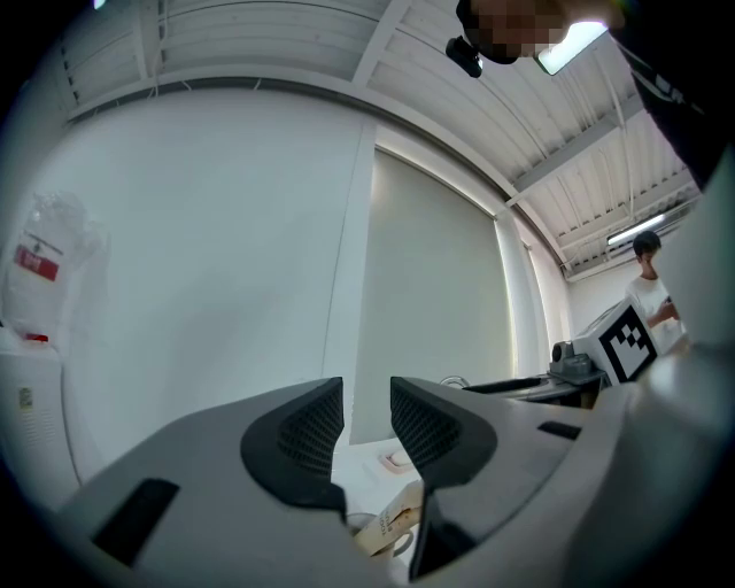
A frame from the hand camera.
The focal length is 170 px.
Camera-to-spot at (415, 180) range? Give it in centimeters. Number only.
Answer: 118.3
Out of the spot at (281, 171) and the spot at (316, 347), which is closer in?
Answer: spot at (316, 347)
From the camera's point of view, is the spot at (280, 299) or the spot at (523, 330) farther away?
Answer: spot at (523, 330)
